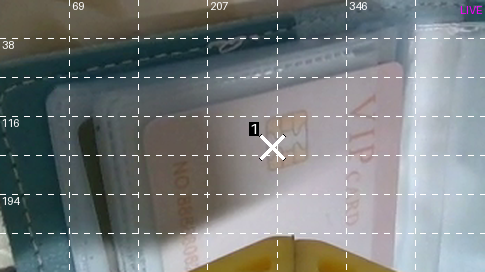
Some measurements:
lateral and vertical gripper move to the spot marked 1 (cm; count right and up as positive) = (-0.4, 1.3)
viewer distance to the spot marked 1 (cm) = 10.4
